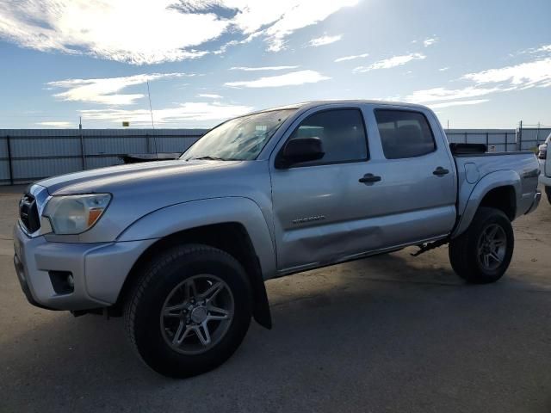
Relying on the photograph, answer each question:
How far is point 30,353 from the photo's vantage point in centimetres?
358

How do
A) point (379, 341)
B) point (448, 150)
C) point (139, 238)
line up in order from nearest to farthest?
point (139, 238) → point (379, 341) → point (448, 150)

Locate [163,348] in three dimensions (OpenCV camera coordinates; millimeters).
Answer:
(-714, 900, 2982)

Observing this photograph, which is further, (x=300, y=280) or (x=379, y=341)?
(x=300, y=280)

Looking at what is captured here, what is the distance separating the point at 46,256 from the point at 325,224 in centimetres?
201

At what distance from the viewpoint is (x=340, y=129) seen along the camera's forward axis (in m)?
4.04

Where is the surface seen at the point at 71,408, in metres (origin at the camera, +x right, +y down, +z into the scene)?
(-1.22, 1.21, 2.82)

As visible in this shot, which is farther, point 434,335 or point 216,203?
point 434,335

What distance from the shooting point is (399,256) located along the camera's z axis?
6406 millimetres

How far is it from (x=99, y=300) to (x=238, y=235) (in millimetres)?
1034

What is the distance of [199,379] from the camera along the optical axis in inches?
124

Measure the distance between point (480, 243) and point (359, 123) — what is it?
2.02m

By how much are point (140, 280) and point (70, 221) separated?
0.56 m

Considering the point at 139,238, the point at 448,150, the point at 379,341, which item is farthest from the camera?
the point at 448,150

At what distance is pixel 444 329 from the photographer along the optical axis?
3848mm

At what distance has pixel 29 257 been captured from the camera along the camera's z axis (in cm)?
296

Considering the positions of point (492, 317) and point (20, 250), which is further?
point (492, 317)

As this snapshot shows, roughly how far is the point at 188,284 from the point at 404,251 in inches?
169

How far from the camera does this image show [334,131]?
13.1ft

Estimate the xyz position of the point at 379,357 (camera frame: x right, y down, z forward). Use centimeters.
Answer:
(75, 109, 338)

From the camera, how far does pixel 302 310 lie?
442cm

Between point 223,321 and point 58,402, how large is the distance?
1123 millimetres

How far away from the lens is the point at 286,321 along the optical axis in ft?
13.6
